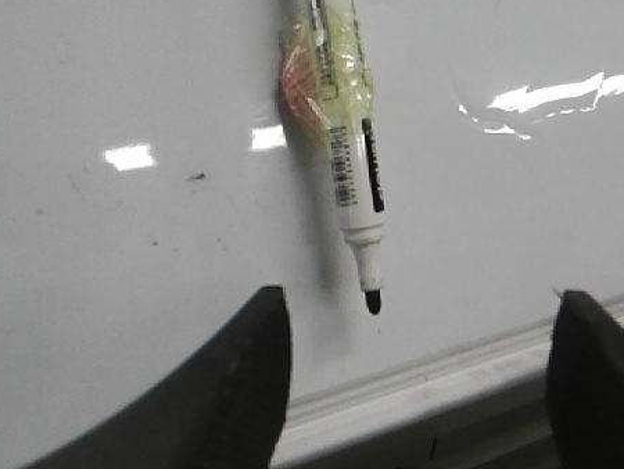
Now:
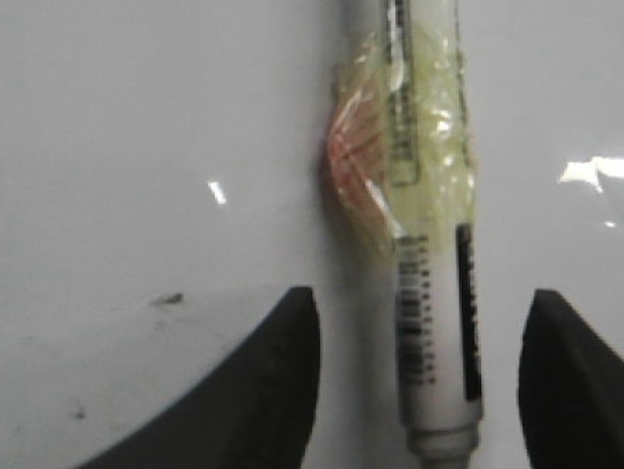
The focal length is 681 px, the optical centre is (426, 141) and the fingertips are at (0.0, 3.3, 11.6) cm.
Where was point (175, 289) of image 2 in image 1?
[199, 171]
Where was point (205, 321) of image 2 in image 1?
[220, 187]
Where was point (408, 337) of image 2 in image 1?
[340, 182]
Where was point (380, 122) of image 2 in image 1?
[312, 64]
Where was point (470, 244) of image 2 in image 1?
[371, 130]
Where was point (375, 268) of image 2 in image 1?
[318, 153]
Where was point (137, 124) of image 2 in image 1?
[162, 76]
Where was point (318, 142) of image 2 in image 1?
[275, 79]
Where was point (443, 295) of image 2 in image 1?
[357, 157]
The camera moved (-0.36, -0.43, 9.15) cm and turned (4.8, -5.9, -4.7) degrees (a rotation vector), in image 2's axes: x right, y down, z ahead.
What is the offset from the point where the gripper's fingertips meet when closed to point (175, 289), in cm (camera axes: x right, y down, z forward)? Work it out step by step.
Match in image 1: (199, 171)
Lens distortion: small
With the camera's turn undone = (199, 171) rotated by (-4.8, 5.9, 4.7) degrees = (269, 211)
Parallax in x = 269 − 175 = 94 px
Pixels from centre = 269 − 426 = -157 px
Depth = (focal length × move right − pixels from centre × move ahead) / parallax = (681 × (-0.36) − (-157) × 9.15) / 94 = (-245.16 − (-1436.55)) / 94 = 1191.39 / 94 = 12.7 cm
Right of the camera = (x − centre x) × depth / focal length = (175 − 426) × 12.7 / 681 = -4.7 cm
Down from the camera = (y − centre y) × depth / focal length = (289 − 141) × 12.7 / 681 = 2.8 cm
Offset = (right, down, depth) − fingertips = (-4.7, 2.8, 12.7) − (0.0, 3.3, 11.6) = (-4.7, -0.5, 1.1) cm
Is that point where the fingertips would close? maybe
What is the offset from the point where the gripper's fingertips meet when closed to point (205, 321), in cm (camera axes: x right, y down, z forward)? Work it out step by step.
Match in image 1: (220, 187)
Lens distortion: small
With the camera's turn undone = (220, 187) rotated by (-4.8, 5.9, 4.7) degrees = (288, 229)
Parallax in y = 229 − 321 = -92 px
Pixels from centre = 229 − 141 = 88 px
Depth = (focal length × move down − pixels from centre × move ahead) / parallax = (681 × (-0.43) − 88 × 9.15) / (-92) = (-292.83 − 805.2) / (-92) = -1098.03 / (-92) = 11.9 cm
Right of the camera = (x − centre x) × depth / focal length = (205 − 426) × 11.9 / 681 = -3.9 cm
Down from the camera = (y − centre y) × depth / focal length = (321 − 141) × 11.9 / 681 = 3.1 cm
Offset = (right, down, depth) − fingertips = (-3.9, 3.1, 11.9) − (0.0, 3.3, 11.6) = (-3.9, -0.2, 0.3) cm
Is that point where the fingertips would close? maybe
